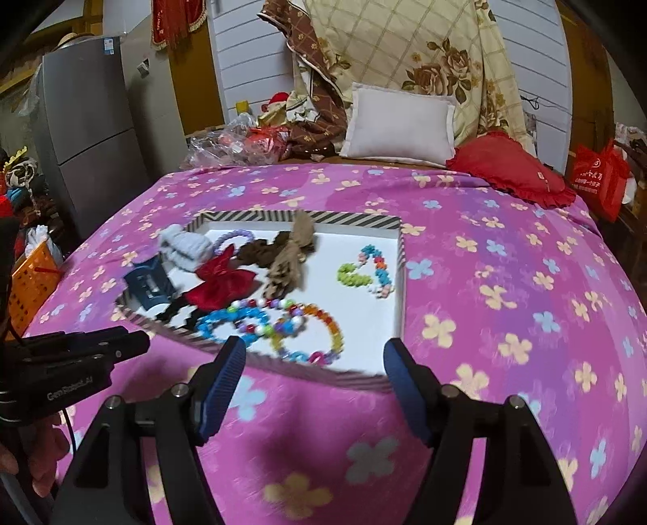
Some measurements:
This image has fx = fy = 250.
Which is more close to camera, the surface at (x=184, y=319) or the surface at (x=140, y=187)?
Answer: The surface at (x=184, y=319).
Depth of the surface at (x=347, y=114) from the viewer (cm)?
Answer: About 81.9 cm.
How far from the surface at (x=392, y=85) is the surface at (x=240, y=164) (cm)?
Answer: About 68.9 cm.
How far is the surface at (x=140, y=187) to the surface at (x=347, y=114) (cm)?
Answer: About 122.8 cm.
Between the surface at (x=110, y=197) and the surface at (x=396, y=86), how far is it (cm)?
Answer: About 150.0 cm.
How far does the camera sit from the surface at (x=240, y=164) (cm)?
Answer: About 80.8 cm.
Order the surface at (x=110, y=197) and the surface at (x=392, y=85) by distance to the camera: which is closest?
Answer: The surface at (x=392, y=85).
